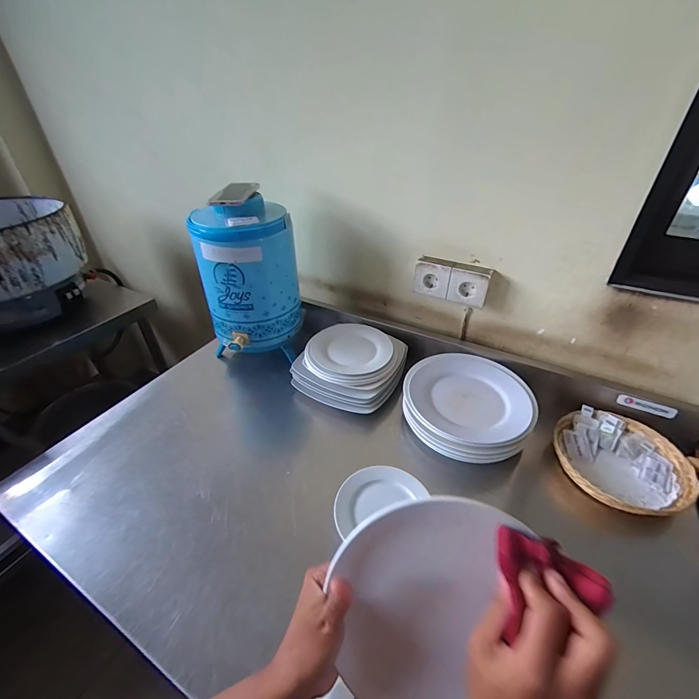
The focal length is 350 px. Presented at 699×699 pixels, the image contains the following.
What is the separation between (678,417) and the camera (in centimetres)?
69.4

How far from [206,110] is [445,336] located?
3.768 ft

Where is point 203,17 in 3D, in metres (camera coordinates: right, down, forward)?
(-0.435, -0.988, 1.033)

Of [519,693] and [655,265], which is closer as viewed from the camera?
[519,693]

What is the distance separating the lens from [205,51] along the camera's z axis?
3.617ft

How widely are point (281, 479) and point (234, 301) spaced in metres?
0.417

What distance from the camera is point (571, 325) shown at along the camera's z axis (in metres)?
0.765

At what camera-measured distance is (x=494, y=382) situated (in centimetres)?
77.3

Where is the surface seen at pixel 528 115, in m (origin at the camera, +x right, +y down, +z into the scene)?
(0.349, -0.456, 0.677)

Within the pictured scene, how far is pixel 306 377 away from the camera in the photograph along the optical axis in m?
0.849

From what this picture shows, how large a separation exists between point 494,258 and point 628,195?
0.808ft

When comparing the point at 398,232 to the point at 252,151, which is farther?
the point at 252,151

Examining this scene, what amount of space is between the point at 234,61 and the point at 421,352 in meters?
1.203

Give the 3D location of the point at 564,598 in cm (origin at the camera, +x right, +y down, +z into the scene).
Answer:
(14.9, 17.2, 24.0)

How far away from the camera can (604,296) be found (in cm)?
70.2

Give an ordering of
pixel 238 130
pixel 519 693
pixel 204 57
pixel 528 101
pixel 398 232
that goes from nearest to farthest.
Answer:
pixel 519 693 → pixel 528 101 → pixel 398 232 → pixel 204 57 → pixel 238 130

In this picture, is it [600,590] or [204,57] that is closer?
[600,590]

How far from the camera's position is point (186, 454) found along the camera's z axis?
0.730 meters

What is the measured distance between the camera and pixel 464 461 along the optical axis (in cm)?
71.7

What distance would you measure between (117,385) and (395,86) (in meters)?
1.566

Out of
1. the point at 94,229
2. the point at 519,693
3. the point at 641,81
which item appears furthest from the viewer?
the point at 94,229

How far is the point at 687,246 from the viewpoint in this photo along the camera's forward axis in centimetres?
67.8

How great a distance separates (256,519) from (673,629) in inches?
26.12
